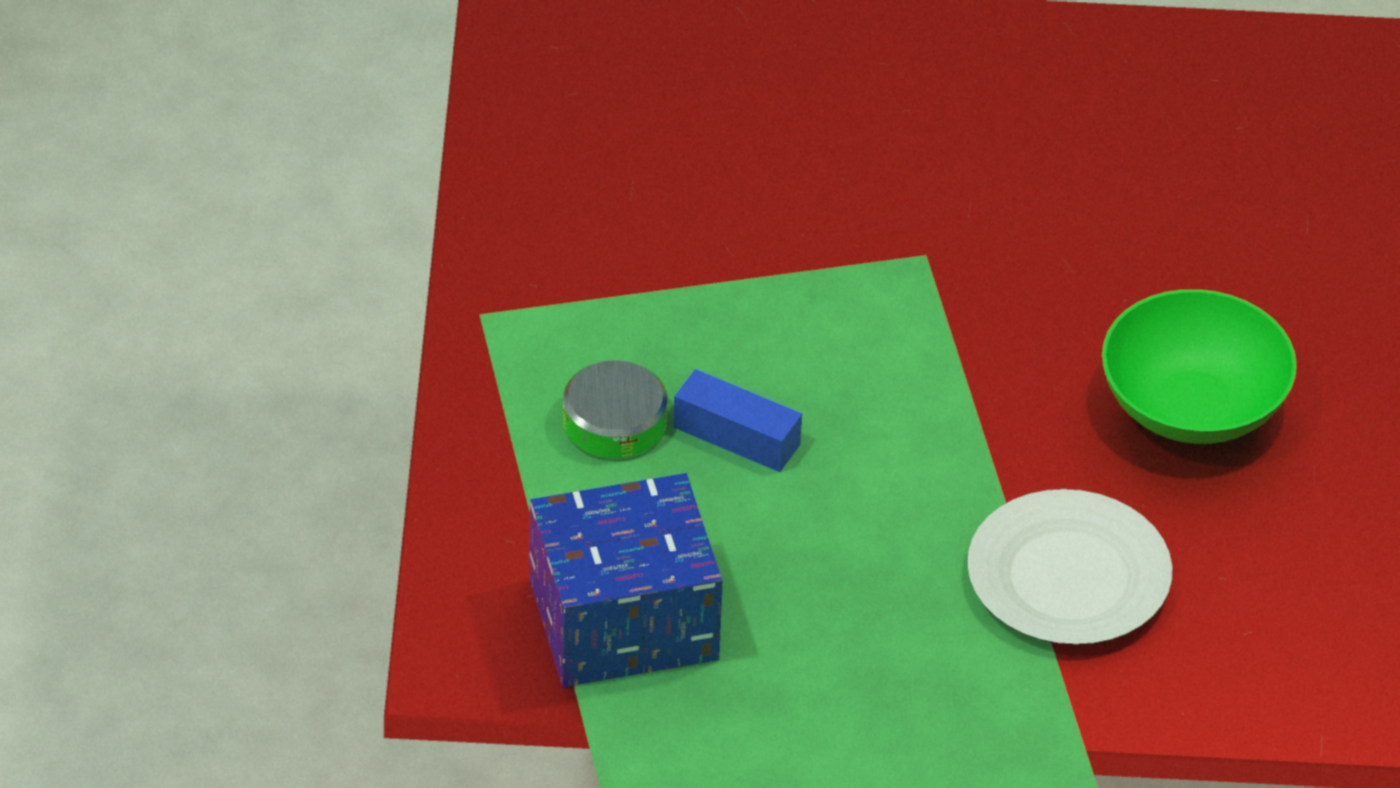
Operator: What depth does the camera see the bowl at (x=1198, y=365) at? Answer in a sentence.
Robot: It's roughly 5.24 m from the lens.
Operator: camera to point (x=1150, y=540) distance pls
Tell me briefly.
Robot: 5.09 m or so.
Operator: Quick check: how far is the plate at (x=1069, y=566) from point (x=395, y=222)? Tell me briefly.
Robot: Best guess: 1.45 m.
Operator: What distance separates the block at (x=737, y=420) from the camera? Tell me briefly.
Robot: Looks like 5.14 m.
